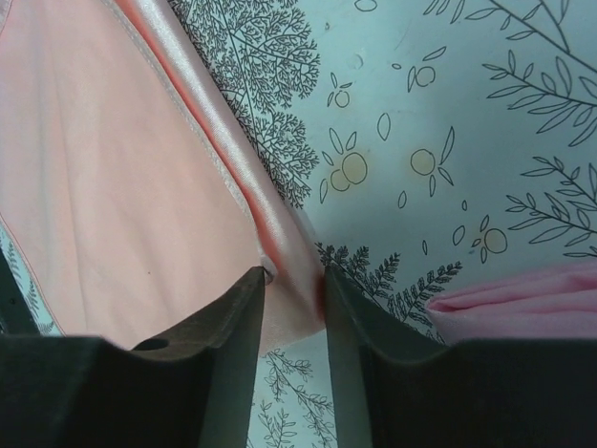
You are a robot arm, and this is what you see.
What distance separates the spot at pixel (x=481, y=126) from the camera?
Somewhere near 11.2 centimeters.

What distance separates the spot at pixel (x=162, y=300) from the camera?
Somewhere near 20.8 centimeters.

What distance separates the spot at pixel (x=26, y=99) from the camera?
Somewhere near 23.1 centimeters.

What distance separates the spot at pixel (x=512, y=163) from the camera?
Somewhere near 11.0 centimeters.

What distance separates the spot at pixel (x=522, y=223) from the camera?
Somewhere near 11.3 centimeters.

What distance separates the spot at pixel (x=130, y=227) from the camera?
Somewhere near 20.6 centimeters.

